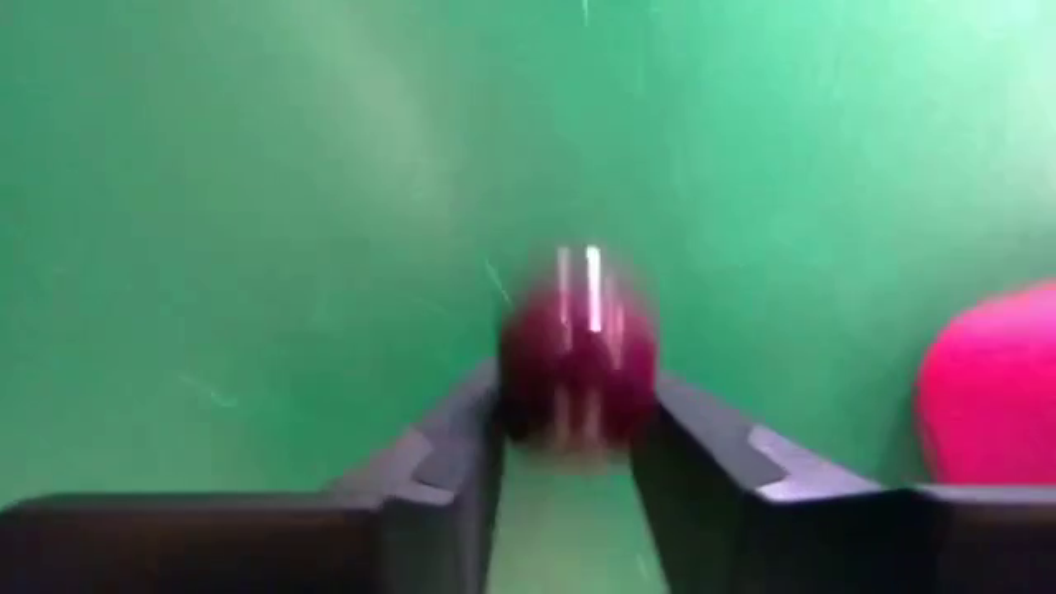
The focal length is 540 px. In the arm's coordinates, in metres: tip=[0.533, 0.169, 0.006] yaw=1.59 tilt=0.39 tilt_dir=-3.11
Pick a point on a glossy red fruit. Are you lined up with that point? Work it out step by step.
Glossy red fruit: pixel (575, 347)
Where the gripper would land: (579, 388)
Error right in the picture ~ -0.003 m
Error up in the picture ~ 0.010 m
Picture right, in the arm's axes = (cos(yaw), sin(yaw)) = (cos(1.59), sin(1.59)) = (-0.019, 1.000)
Picture up, in the arm's axes = (-sin(yaw), cos(yaw)) = (-1.000, -0.019)
Move = error right * picture right + error up * picture up = -0.003 * (-0.019, 1.000) + 0.010 * (-1.000, -0.019) = (-0.010, -0.003) m
Goal = tip + move = (0.533, 0.169) + (-0.010, -0.003) = (0.523, 0.166) m
Distance to move = sqrt((-0.010)**2 + (-0.003)**2) = 0.010 m
Lined up (within 0.02 m)? 0.010 < 0.02, so yes
